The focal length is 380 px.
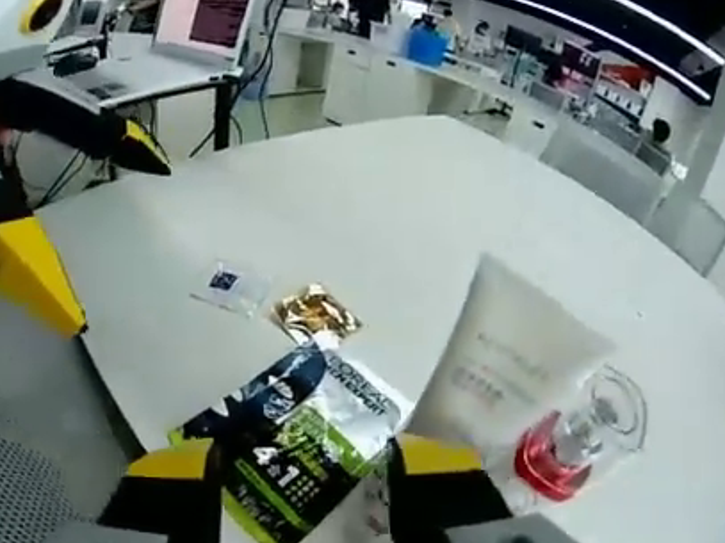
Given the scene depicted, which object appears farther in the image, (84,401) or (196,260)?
(196,260)

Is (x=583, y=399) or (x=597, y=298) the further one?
(x=597, y=298)

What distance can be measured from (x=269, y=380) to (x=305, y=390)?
29mm

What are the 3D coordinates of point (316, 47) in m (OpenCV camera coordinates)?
(-0.384, -2.222, 3.223)

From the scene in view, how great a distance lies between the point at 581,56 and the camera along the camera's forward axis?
3306 millimetres

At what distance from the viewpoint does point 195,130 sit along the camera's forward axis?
1.954 meters

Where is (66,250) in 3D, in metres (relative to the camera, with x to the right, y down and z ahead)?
(-0.324, -0.026, 0.321)

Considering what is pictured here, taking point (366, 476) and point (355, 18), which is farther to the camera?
point (355, 18)

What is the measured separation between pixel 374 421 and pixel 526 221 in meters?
0.502

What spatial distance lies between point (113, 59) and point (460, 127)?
0.959 m

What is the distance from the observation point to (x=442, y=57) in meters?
2.546

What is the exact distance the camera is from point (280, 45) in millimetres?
3050

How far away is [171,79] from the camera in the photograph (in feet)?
1.550

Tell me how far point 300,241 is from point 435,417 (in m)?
0.308

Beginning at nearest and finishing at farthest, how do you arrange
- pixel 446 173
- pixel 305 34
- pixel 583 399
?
1. pixel 583 399
2. pixel 446 173
3. pixel 305 34

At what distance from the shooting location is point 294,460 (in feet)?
0.746

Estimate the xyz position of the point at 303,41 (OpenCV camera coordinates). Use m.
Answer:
(-0.497, -2.250, 3.146)

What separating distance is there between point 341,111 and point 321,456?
3075 millimetres

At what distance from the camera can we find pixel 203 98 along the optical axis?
188.5 centimetres

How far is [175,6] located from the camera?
56.2cm

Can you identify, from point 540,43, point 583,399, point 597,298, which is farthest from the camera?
point 540,43

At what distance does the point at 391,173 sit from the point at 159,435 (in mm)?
547

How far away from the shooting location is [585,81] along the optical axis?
3414 mm
